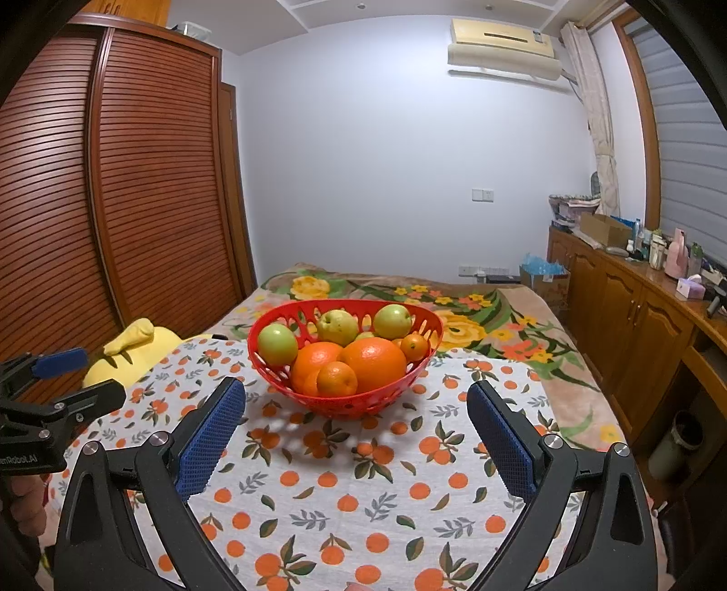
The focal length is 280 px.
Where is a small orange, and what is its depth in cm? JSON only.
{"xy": [336, 380], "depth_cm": 26.3}
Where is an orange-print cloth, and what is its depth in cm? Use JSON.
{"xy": [392, 499], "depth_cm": 22.3}
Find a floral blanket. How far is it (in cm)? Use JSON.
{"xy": [503, 323], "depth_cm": 103.0}
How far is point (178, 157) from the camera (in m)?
0.89
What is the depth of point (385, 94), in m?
1.67
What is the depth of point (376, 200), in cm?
206.2
